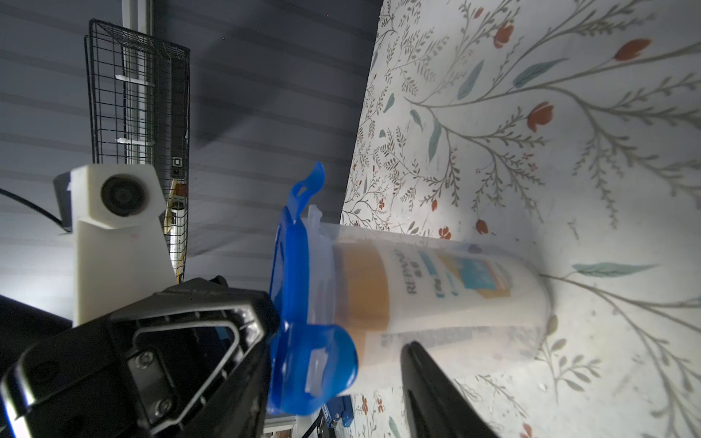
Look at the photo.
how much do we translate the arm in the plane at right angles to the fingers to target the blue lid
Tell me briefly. Roughly 10 mm left and 10 mm up.
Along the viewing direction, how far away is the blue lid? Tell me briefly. The camera is 85 mm from the blue lid.
